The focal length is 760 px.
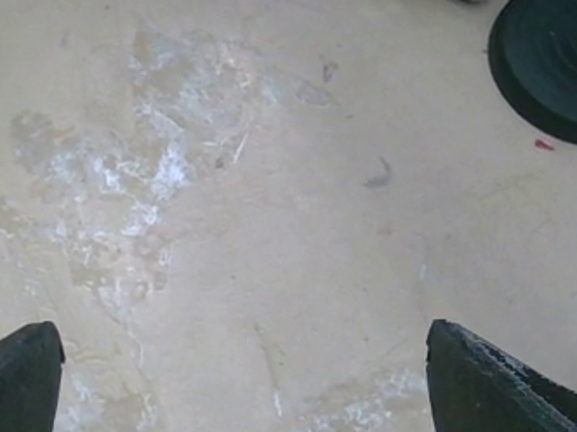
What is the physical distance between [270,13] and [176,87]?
74 mm

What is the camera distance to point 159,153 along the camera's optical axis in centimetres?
39.7

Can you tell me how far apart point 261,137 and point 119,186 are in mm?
80

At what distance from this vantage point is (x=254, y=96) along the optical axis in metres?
0.417

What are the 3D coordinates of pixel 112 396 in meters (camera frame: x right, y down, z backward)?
(-0.082, 0.084, -0.344)

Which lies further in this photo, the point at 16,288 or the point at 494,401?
the point at 16,288

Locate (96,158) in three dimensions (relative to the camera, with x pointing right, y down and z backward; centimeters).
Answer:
(-10.1, -3.0, -39.2)

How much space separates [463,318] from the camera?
37.6 centimetres

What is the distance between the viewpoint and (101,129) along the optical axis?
40.0 cm

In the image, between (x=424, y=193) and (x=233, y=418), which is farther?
(x=424, y=193)

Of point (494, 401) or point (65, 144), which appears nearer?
point (494, 401)

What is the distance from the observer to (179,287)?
1.208 feet

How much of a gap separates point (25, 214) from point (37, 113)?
0.059 metres

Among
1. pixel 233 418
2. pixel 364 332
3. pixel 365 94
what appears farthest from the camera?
pixel 365 94

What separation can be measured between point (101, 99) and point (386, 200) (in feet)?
0.532

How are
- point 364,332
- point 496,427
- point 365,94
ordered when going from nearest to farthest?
point 496,427 < point 364,332 < point 365,94

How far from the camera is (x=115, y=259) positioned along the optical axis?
0.371m

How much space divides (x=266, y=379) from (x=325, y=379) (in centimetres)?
2.8

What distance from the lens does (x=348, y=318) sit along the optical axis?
37.0 cm

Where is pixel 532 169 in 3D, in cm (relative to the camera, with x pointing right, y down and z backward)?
(13.1, -2.5, -41.5)

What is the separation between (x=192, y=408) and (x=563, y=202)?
0.223m

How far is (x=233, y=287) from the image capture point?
1.217ft

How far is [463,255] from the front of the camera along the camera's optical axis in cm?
39.0
